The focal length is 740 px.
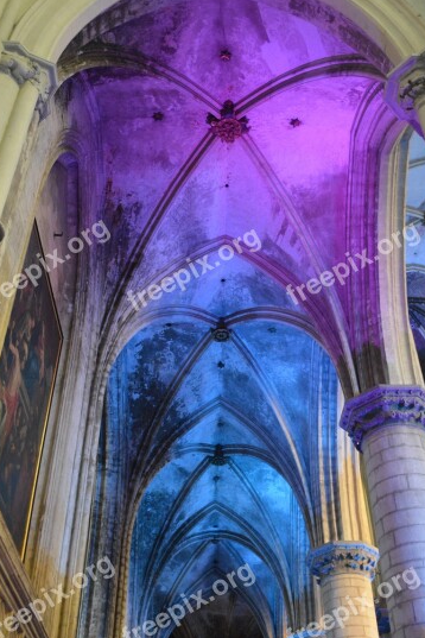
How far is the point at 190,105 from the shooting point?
41.8 ft

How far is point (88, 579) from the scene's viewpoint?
15.7m

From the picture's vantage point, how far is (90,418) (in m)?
11.6

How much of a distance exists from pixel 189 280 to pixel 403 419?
642cm

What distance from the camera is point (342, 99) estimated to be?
476 inches

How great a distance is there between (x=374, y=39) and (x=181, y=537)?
1911cm

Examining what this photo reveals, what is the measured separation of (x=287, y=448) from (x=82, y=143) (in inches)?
373

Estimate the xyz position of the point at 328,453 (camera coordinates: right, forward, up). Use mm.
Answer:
(2562, 16513, -2968)

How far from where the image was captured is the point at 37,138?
26.4 feet

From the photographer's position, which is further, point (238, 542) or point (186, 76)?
point (238, 542)

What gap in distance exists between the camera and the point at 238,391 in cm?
1876

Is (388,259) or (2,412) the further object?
(388,259)

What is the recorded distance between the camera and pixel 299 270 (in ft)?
46.5

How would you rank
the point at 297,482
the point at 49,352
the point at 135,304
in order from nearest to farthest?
the point at 49,352 → the point at 135,304 → the point at 297,482

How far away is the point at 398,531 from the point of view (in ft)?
31.6

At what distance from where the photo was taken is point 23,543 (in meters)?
8.94

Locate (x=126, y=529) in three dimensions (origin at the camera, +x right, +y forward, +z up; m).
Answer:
(-1.97, 17.18, -4.82)

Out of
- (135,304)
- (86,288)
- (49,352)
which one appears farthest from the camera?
(135,304)

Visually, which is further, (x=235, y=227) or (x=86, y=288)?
(x=235, y=227)

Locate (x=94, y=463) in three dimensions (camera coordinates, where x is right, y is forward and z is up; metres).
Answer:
(-1.79, 11.38, -2.20)

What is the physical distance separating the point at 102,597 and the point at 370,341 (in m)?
8.19

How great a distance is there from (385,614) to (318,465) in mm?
3305

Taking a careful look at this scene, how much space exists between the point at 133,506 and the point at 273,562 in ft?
22.8
